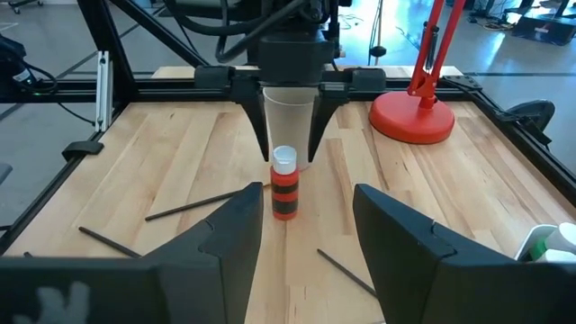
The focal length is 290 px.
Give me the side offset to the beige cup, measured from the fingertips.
0.6 cm to the left
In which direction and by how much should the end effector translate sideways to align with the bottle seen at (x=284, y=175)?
1.2 cm to the left
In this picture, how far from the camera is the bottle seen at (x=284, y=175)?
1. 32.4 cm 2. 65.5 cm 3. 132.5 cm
1.
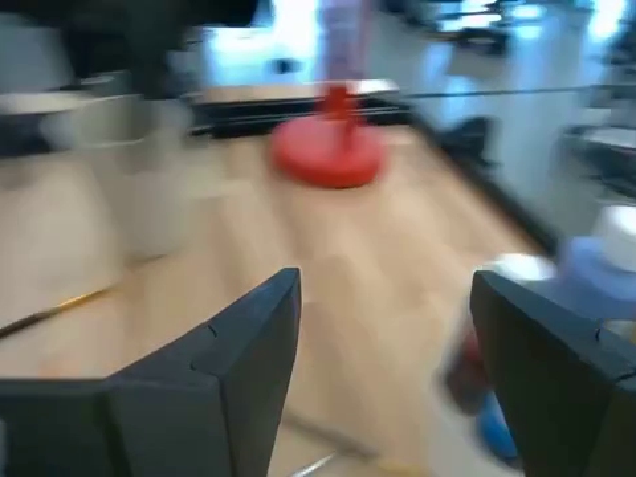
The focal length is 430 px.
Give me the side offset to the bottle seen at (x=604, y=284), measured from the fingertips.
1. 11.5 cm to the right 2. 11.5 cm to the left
1.
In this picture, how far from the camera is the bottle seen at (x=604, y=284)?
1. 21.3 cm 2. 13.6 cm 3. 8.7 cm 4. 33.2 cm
1.
